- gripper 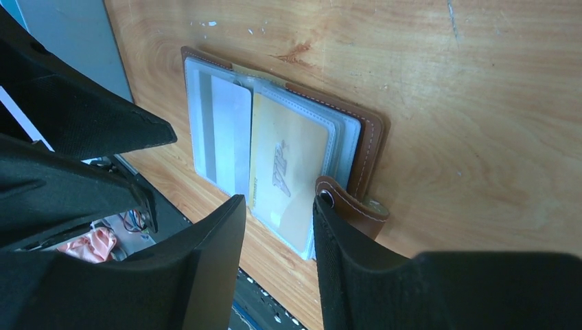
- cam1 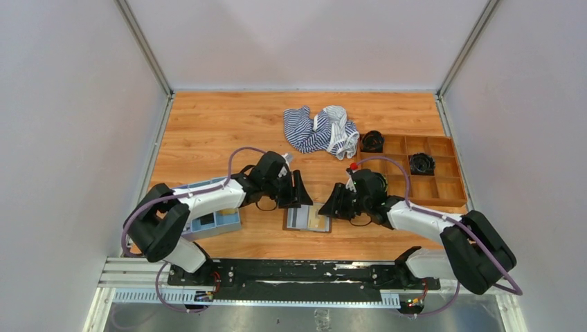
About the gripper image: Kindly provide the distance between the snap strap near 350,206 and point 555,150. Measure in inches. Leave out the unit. 2.9
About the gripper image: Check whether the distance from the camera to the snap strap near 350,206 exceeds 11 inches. no
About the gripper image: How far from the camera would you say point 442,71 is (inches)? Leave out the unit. 4.1
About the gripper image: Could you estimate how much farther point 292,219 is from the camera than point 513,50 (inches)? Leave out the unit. 3.5
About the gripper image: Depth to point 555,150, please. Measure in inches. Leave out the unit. 3.5
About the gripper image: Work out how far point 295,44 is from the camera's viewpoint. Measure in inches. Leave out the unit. 5.8
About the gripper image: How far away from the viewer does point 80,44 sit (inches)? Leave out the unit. 11.6
